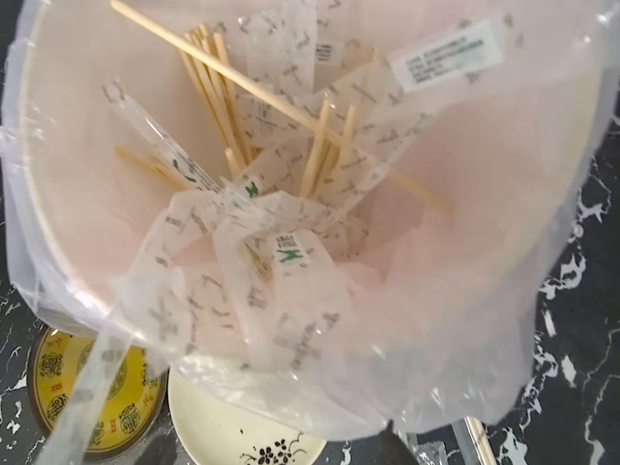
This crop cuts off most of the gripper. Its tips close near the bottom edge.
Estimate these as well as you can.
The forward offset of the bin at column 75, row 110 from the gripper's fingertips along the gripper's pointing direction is 100 mm.
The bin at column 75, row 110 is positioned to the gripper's left.
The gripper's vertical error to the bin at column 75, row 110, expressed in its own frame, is 59 mm up.
